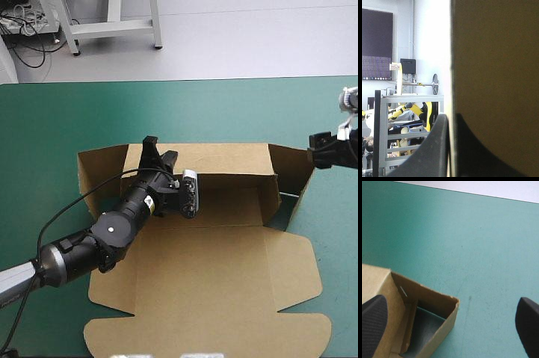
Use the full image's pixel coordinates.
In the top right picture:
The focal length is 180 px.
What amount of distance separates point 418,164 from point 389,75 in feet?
18.55

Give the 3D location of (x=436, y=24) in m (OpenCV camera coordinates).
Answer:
(-0.282, -1.301, 3.667)

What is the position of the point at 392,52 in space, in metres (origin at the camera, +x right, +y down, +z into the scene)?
(-1.751, -1.080, 5.419)

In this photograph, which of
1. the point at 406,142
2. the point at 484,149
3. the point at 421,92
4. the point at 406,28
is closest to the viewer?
the point at 484,149

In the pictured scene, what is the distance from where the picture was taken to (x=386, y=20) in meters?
5.36

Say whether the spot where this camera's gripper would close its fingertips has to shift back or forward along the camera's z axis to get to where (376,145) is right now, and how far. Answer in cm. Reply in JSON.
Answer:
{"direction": "forward", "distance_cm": 147.9}

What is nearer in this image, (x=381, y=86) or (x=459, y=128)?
(x=459, y=128)

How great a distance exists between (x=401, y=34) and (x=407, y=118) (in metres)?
2.58

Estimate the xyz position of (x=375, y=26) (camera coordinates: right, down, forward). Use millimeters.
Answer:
(-2206, -1823, 5275)

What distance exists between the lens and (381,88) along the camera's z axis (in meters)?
5.34

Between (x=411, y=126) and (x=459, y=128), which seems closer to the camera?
(x=459, y=128)

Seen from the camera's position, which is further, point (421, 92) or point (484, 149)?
point (421, 92)

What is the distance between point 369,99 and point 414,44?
6.781 feet

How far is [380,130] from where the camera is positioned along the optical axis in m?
1.67

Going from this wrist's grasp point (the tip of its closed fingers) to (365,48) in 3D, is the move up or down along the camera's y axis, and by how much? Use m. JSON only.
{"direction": "up", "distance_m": 1.193}

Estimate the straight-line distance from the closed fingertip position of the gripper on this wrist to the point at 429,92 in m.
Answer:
3.94

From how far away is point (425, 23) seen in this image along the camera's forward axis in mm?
4413

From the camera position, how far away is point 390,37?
5406mm

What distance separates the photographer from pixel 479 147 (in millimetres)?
79

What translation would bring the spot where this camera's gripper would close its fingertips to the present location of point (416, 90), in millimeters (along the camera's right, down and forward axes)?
(-932, 30, 4912)

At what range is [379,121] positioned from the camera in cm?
160.3

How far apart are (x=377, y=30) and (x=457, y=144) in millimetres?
5906

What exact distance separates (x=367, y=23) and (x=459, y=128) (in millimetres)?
5966

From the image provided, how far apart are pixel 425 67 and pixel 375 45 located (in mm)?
1949

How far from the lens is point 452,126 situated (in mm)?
100

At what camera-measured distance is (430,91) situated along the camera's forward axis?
156.37 inches

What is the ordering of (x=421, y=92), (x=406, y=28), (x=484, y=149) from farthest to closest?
(x=406, y=28) > (x=421, y=92) > (x=484, y=149)
